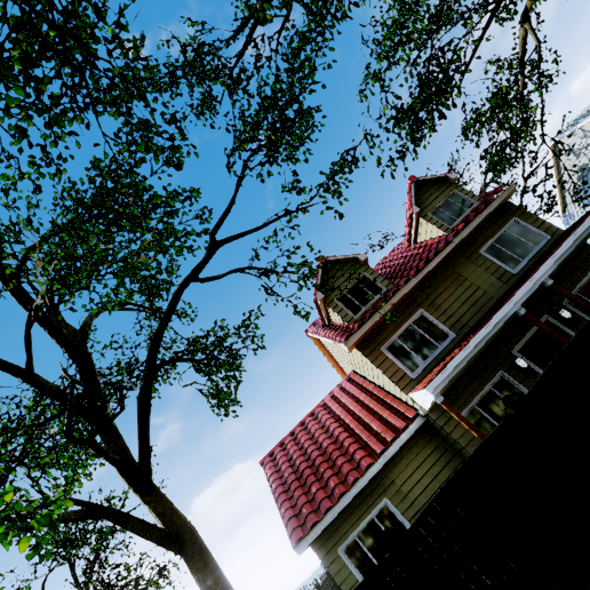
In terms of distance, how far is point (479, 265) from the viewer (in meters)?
12.3

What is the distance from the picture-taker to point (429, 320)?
11.9 m

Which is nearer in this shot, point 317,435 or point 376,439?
point 376,439

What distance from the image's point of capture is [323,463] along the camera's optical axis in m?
11.9

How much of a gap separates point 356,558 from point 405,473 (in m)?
2.65

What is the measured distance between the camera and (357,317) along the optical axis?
12.4m

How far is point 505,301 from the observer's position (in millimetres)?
9481

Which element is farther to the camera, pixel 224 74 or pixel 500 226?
pixel 500 226

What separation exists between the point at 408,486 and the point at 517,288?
6481 millimetres

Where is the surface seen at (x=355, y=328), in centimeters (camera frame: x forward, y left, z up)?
(1183, -198, -111)

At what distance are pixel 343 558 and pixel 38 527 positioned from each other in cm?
828

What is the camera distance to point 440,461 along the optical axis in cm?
1062

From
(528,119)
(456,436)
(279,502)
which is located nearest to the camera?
(456,436)

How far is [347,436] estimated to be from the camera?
12.2 metres

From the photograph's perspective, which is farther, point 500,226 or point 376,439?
point 500,226

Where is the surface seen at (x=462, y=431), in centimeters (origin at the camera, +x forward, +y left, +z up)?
(1005, -475, -387)

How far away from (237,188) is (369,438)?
8.47 metres

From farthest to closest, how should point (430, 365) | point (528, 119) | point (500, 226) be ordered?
point (528, 119) → point (500, 226) → point (430, 365)

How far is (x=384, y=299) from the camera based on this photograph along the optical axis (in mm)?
12346

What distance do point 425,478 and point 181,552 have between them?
680cm

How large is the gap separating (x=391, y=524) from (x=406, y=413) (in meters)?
3.09

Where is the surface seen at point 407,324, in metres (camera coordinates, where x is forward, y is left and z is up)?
(11.91, -3.75, -0.98)

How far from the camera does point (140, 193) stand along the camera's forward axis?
324 inches
